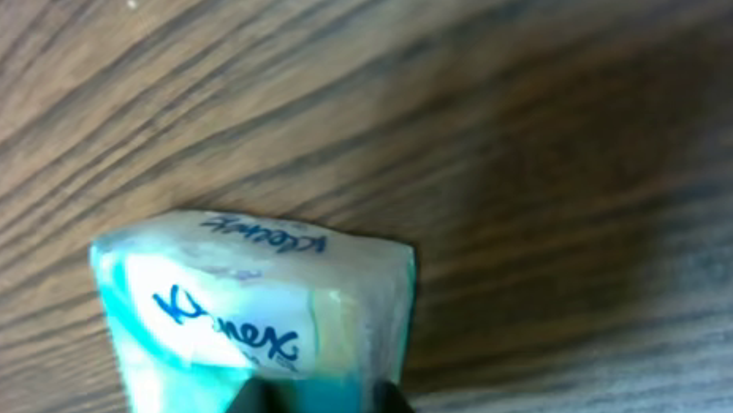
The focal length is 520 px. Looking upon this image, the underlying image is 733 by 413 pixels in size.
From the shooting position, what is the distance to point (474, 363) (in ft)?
0.31

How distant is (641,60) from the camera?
73 millimetres

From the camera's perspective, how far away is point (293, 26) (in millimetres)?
86

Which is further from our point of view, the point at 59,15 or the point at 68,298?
the point at 68,298

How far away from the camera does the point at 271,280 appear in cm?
7.9

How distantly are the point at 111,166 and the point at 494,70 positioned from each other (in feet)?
0.27

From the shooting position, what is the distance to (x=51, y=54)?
0.10 m

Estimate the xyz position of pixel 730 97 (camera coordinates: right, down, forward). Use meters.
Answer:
(0.049, -0.015, 0.071)

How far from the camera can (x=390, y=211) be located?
9.1cm

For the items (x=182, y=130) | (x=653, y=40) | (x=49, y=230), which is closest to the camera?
(x=653, y=40)

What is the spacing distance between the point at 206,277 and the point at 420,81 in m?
0.05

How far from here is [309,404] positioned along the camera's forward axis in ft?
0.27

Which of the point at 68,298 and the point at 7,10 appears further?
the point at 68,298

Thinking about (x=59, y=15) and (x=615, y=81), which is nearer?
(x=615, y=81)

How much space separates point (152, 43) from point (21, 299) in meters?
0.09

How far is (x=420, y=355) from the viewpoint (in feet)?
0.32

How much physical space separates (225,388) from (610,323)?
0.214ft

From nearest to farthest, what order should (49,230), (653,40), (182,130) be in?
(653,40)
(182,130)
(49,230)

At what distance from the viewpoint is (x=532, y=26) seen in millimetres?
76

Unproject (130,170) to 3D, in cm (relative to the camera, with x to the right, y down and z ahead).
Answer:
(-5.0, -0.8, 10.6)

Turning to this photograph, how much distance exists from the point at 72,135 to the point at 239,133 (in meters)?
0.04

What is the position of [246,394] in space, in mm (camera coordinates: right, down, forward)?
(-20, 31, 83)

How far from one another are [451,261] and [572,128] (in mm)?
29
